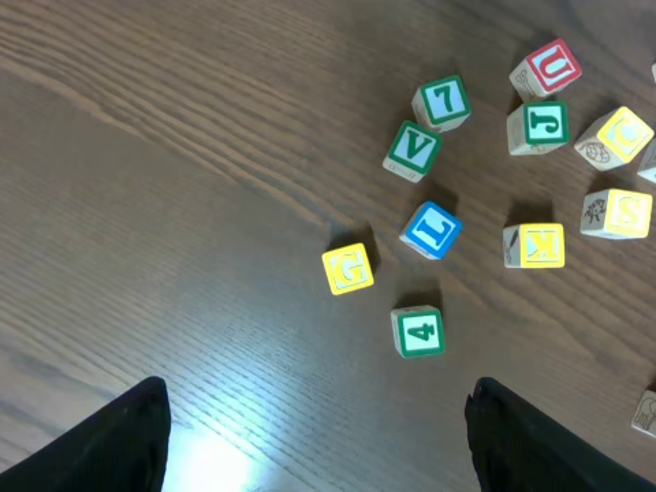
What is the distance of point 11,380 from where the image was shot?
335 millimetres

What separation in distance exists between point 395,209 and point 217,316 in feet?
0.518

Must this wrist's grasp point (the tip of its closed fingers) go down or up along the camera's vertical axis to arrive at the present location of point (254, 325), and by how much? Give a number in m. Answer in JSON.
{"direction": "down", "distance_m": 0.027}

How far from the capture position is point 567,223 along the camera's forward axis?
1.113 feet

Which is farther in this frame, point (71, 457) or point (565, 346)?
point (565, 346)

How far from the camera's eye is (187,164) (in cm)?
34.2

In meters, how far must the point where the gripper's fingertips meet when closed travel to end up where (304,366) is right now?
0.248

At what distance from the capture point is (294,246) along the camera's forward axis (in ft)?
1.113

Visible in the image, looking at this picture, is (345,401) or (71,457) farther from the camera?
(345,401)

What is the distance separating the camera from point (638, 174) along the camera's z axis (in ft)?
1.111

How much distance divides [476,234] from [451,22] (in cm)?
16.6

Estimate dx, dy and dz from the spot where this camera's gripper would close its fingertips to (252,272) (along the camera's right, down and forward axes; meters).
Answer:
(-0.054, -0.013, 0.243)

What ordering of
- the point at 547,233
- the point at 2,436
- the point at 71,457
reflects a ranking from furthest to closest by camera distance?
the point at 2,436 > the point at 547,233 > the point at 71,457

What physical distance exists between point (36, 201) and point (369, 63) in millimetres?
283

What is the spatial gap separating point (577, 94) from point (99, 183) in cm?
37.7

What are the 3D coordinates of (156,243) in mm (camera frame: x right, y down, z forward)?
(-133, -1, 339)

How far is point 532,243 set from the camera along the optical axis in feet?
1.012

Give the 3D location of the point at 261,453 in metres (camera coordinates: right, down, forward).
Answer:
(-0.050, 0.157, 0.333)

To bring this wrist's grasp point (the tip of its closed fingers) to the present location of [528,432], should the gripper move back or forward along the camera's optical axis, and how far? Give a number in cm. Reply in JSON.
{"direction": "back", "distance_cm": 2.5}

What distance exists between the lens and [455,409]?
0.334 m

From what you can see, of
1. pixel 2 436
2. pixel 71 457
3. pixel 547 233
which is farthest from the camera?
pixel 2 436

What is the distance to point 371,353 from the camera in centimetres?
33.6

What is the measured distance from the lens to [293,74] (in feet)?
1.131

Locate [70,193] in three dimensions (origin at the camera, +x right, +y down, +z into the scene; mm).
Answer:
(-203, -41, 341)

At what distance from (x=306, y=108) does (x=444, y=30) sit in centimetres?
12.3

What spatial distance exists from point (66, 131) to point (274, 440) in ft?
0.953

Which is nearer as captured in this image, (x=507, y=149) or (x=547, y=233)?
(x=547, y=233)
